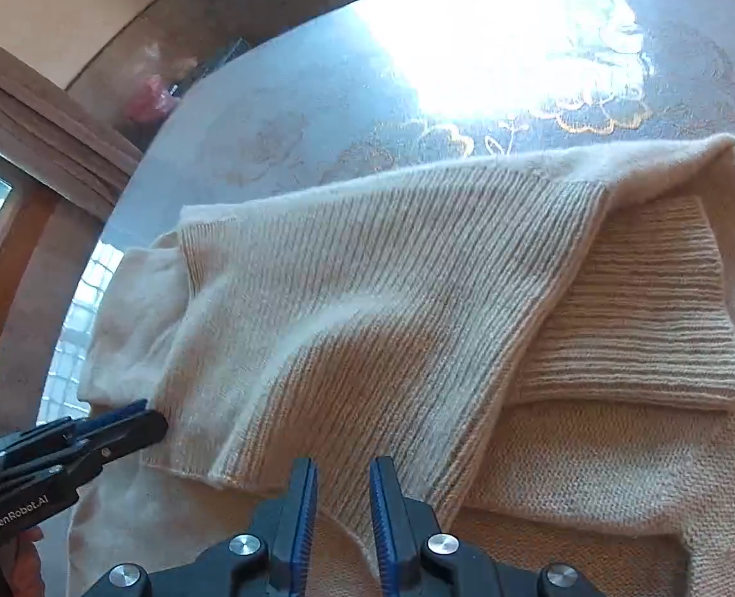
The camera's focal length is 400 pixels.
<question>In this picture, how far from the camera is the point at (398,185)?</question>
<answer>Approximately 16.2 centimeters.</answer>
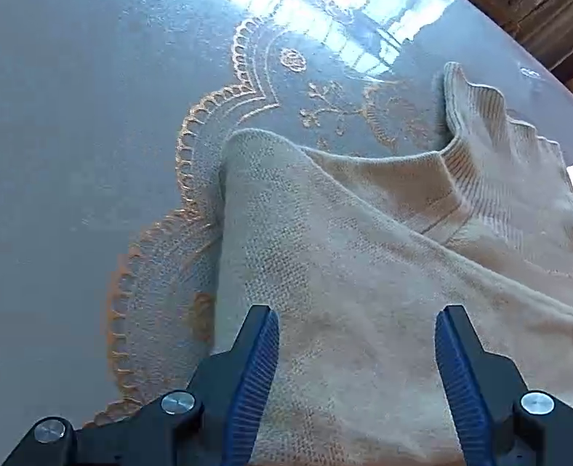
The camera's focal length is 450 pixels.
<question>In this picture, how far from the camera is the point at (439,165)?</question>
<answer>Approximately 27.2 centimeters.</answer>
